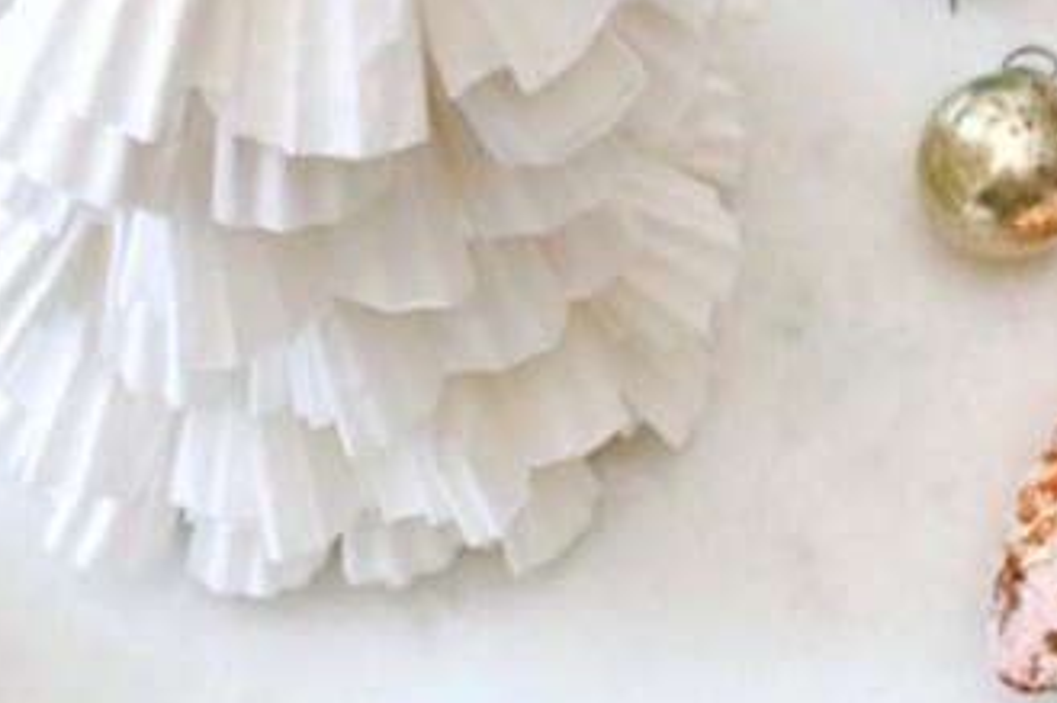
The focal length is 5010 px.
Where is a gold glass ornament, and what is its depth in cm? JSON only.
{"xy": [1013, 158], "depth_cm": 63.5}
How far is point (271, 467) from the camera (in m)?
0.617
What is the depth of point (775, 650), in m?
0.649
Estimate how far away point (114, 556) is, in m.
0.641
